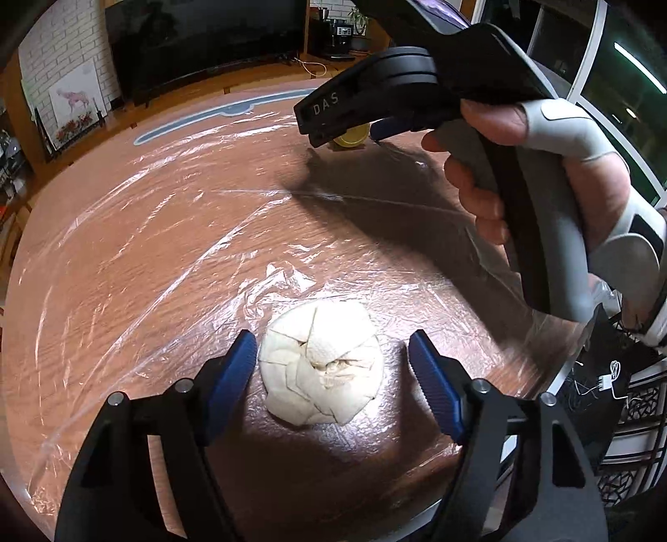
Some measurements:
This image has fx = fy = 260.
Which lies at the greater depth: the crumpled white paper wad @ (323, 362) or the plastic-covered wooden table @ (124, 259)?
Farther: the plastic-covered wooden table

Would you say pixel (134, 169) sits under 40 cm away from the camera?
yes

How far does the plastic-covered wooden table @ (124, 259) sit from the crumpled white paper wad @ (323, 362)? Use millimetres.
Around 153 mm.

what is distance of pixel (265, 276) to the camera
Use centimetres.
Maybe 14.0 cm.

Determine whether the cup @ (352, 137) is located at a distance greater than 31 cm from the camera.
no

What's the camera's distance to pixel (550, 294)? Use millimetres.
The camera is 86 mm from pixel (550, 294).

